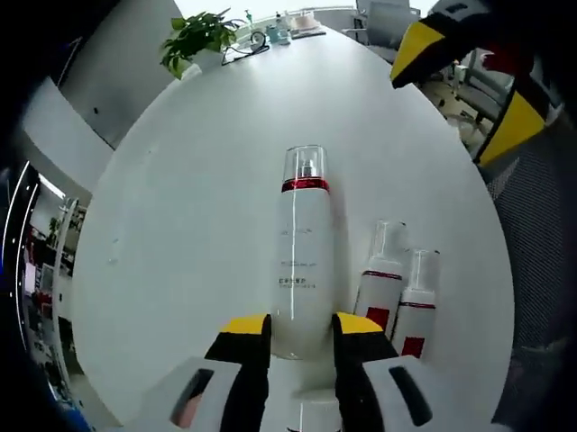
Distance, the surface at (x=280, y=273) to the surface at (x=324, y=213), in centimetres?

Around 4.9 centimetres.

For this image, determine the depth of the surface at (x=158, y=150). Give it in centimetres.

Around 33.1 centimetres.

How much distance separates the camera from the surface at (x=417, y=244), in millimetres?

Around 141 millimetres.

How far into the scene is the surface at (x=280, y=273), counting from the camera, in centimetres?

Around 11.3 centimetres.

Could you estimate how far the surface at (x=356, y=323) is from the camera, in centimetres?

Around 8.7 centimetres.

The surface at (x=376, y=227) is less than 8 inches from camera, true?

Yes.

